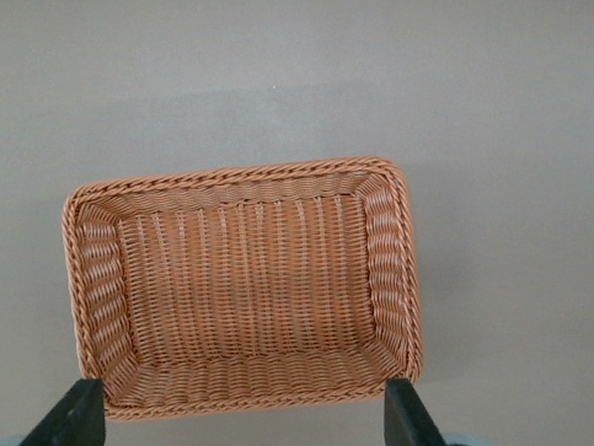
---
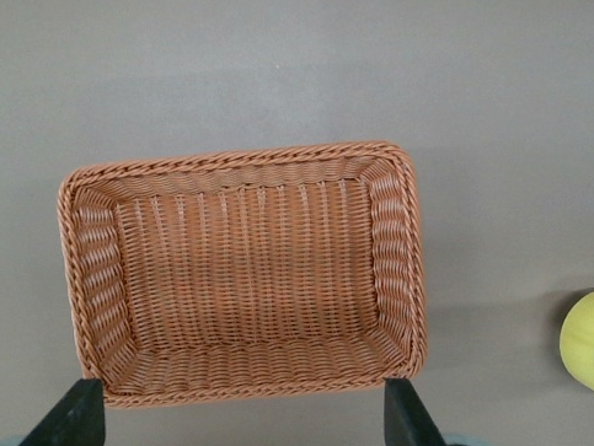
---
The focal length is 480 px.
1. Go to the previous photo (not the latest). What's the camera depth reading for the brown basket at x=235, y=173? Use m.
0.461
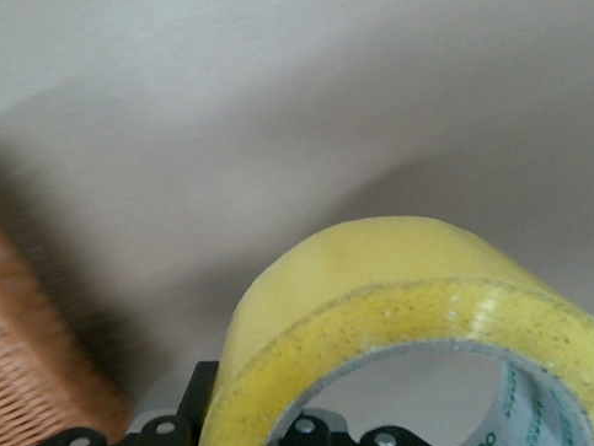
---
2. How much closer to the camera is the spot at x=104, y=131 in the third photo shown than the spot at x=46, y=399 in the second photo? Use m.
0.294
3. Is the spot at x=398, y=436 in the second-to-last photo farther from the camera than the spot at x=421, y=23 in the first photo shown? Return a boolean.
false
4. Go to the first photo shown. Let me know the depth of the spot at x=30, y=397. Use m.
0.529
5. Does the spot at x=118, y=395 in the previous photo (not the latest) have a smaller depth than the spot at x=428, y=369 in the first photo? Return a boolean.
true
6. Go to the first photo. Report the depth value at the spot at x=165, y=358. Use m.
0.531
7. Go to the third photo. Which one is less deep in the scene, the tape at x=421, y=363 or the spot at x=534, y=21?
spot at x=534, y=21
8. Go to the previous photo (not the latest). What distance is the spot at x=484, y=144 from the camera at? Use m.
0.519
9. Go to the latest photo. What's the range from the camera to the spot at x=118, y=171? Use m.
0.238
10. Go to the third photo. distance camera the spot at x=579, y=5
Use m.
0.213
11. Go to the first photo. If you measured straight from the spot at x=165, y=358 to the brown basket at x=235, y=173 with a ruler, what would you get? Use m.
0.229
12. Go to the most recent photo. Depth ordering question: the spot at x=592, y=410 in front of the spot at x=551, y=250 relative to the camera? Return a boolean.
true
